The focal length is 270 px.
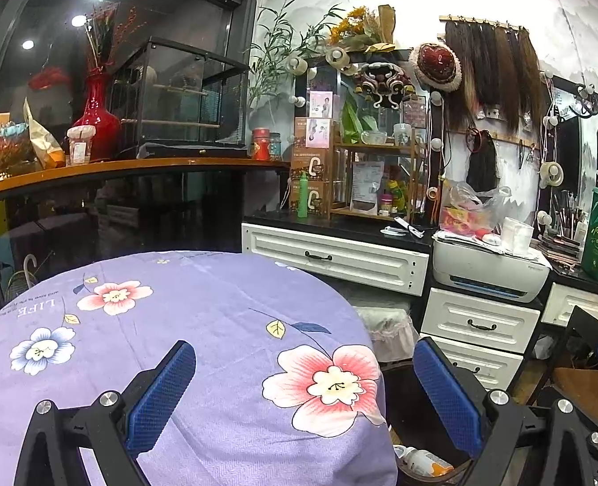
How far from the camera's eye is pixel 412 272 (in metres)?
0.849

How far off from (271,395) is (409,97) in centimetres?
125.4

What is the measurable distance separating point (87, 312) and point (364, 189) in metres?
1.043

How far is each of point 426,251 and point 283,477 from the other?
0.804 m

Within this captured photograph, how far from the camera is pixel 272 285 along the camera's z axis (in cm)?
55.2

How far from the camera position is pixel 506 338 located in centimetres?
69.9

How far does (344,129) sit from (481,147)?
0.600m

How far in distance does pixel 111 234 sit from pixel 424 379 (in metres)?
2.562

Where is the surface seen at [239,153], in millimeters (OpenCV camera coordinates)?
(-286, -434, 1248)

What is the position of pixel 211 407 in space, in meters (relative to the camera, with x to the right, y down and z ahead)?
(-0.092, 0.168, 0.234)

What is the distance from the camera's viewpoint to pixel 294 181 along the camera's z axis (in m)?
1.319

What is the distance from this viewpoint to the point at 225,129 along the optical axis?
1.477 metres

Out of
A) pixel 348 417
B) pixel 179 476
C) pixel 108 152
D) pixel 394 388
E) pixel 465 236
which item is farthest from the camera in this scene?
pixel 108 152

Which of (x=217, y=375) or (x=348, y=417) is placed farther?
(x=217, y=375)

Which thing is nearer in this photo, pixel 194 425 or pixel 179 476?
pixel 179 476

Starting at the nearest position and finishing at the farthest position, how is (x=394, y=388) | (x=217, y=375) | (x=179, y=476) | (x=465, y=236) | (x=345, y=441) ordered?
(x=179, y=476) → (x=345, y=441) → (x=217, y=375) → (x=394, y=388) → (x=465, y=236)

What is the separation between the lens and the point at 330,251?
3.259ft

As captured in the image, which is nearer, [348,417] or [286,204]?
[348,417]

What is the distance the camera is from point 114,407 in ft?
0.185

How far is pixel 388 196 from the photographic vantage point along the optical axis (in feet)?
3.693

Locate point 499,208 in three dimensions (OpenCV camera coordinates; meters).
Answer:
(0.760, -0.147, 0.831)

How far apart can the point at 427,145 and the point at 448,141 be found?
115mm

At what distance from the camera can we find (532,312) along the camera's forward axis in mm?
640
